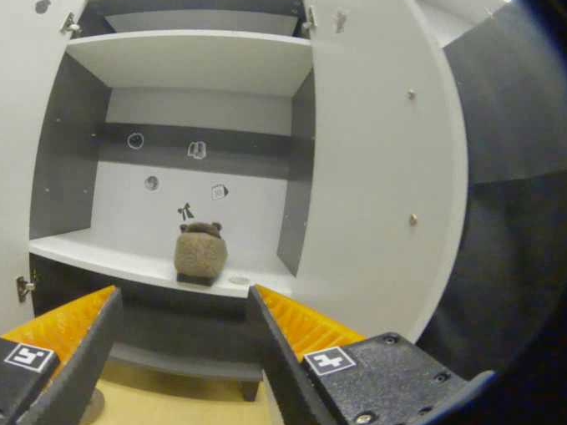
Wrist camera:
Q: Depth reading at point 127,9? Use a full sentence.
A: The depth of point 127,9 is 35.4 centimetres.
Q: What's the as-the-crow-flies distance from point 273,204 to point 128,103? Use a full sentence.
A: Going straight from point 273,204 to point 128,103 covers 48.3 centimetres.
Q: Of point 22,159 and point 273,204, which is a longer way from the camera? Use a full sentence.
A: Between point 273,204 and point 22,159, the one that lies farther from the camera is point 273,204.
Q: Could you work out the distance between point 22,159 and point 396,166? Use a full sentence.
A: As the crow flies, point 22,159 to point 396,166 is 49.6 centimetres.
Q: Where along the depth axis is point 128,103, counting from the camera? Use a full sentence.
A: The distance between the lens and point 128,103 is 55.3 centimetres.
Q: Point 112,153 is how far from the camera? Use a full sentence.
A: Along the camera's viewing axis, point 112,153 is 56.0 centimetres out.
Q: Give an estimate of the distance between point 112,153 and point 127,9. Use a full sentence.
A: The estimated distance from point 127,9 to point 112,153 is 42.9 centimetres.
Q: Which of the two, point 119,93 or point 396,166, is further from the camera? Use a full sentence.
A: Of point 119,93 and point 396,166, the one farther from the camera is point 119,93.
